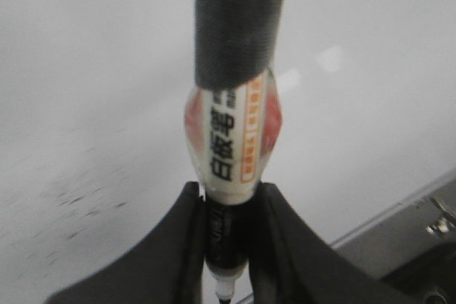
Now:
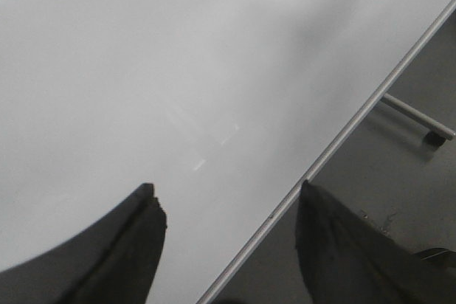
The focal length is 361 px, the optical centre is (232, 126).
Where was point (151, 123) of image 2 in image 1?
[344, 84]
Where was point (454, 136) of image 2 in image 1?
out of view
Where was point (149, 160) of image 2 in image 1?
[324, 125]
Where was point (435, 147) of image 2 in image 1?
out of view
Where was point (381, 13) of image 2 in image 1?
out of view
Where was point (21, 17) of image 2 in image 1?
out of view
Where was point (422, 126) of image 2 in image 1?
out of view
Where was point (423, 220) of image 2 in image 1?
out of view
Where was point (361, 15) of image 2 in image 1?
out of view
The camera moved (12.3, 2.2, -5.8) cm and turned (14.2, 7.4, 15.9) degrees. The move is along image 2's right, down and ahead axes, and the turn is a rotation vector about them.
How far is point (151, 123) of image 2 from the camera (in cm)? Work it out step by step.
Match in image 1: (344, 84)
Lens distortion: small
Without the rotation = (344, 84) rotated by (-14.2, -7.4, -15.9) degrees = (291, 151)
Parallax in x = 291 − 151 = 140 px
Pixels from centre = 291 − 232 = 59 px
Depth = (focal length × move right − pixels from centre × move ahead) ÷ parallax = (361 × 12.3 − 59 × (-5.8)) ÷ 140 = (4440.3 − (-342.2)) ÷ 140 = 4782.5 ÷ 140 = 34.2 cm
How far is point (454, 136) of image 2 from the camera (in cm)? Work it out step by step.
Match in image 1: out of view, so can't triangulate
Depth by eye ≈ 120.3 cm
